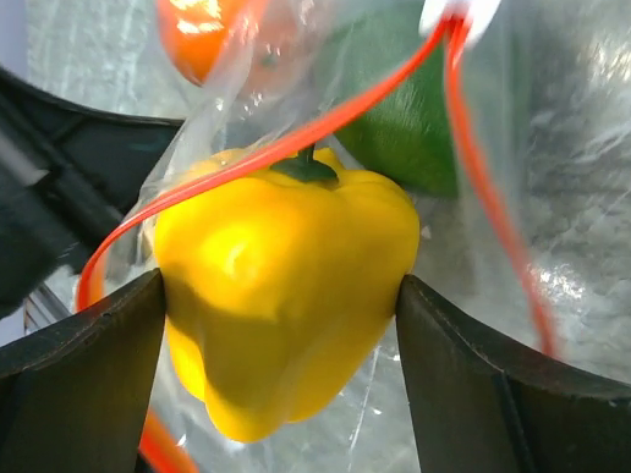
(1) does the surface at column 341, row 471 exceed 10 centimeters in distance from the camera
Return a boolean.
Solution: True
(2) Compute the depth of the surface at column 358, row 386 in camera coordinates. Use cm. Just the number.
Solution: 26
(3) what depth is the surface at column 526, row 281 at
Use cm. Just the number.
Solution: 19
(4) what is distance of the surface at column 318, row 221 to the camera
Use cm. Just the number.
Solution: 12
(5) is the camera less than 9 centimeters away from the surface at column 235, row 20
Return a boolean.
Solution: False
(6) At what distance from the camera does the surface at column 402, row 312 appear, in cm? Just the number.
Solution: 14
